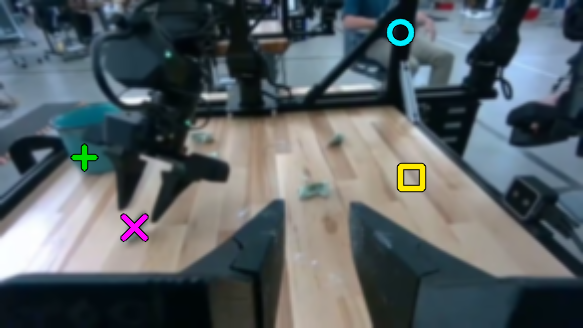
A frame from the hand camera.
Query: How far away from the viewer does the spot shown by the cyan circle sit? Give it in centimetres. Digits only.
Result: 66.9
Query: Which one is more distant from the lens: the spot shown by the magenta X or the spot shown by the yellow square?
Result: spot shown by the yellow square
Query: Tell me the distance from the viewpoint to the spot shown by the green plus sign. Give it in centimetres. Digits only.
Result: 50.3
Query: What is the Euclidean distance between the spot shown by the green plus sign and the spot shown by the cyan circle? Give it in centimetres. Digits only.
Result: 69.0
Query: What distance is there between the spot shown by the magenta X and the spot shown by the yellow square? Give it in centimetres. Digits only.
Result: 42.5
